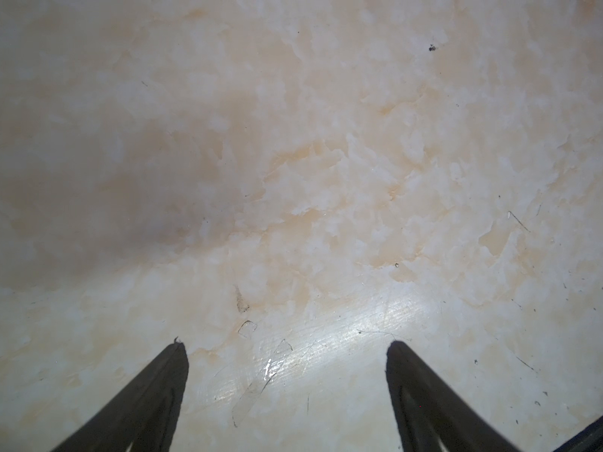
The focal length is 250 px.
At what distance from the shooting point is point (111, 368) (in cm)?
17.2

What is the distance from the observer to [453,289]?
0.855 feet

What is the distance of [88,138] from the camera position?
0.560 ft

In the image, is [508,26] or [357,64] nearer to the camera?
[357,64]

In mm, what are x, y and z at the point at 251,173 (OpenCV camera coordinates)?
(-42, -41, 205)

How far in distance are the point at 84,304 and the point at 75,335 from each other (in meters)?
0.020

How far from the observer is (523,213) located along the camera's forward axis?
29.0 cm

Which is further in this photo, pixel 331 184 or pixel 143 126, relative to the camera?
pixel 331 184

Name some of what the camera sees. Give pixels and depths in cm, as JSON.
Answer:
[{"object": "table", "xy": [309, 176], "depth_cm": 22.0}]

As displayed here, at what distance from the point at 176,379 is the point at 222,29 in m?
0.234

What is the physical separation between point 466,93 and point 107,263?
1.180 feet

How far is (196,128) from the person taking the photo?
7.61 inches

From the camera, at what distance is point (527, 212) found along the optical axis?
29.1 centimetres

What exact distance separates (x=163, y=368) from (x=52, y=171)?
0.176 m

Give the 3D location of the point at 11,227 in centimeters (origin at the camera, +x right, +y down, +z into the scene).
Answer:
(-19.7, 0.1, 15.6)

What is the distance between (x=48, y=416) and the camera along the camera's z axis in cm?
16.1

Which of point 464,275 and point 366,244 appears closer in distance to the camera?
point 366,244

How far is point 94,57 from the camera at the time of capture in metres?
0.173
